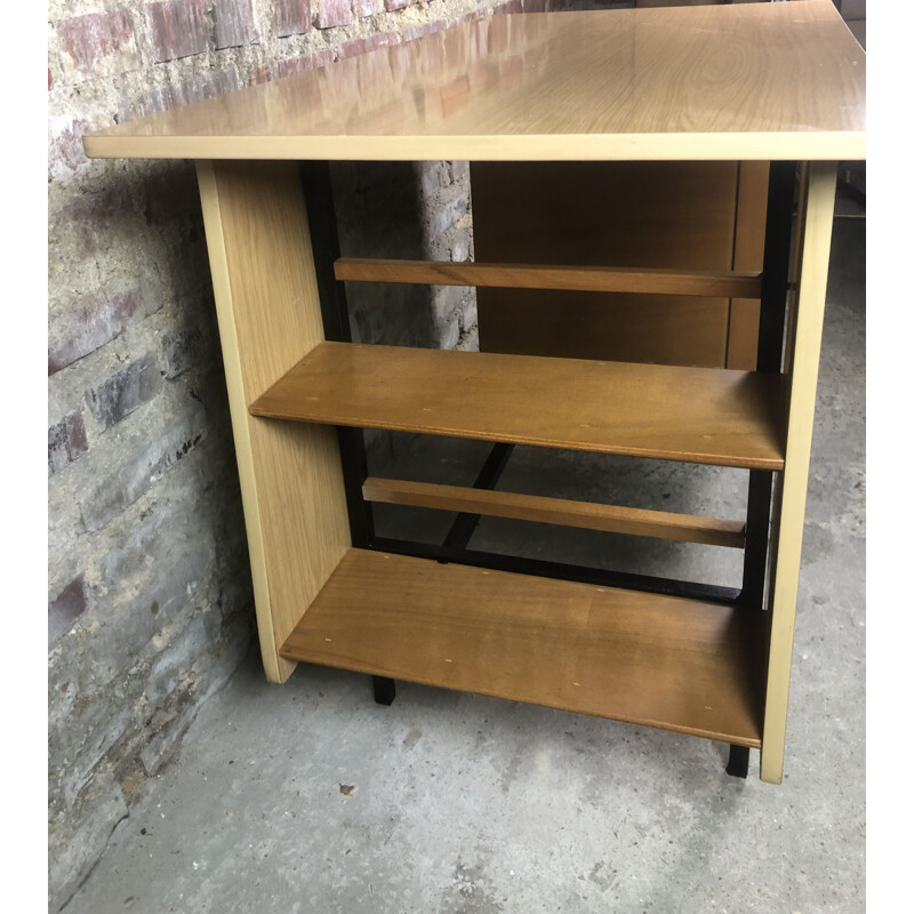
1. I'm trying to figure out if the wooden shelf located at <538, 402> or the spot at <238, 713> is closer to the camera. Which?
the wooden shelf located at <538, 402>
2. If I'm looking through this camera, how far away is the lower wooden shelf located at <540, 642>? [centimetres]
168.5 centimetres
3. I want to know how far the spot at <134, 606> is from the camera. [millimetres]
1651 millimetres
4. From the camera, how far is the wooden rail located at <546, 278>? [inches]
64.0 inches
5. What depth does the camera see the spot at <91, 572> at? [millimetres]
1574 millimetres
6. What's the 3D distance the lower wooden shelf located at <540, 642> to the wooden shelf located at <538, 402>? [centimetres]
31.7 centimetres
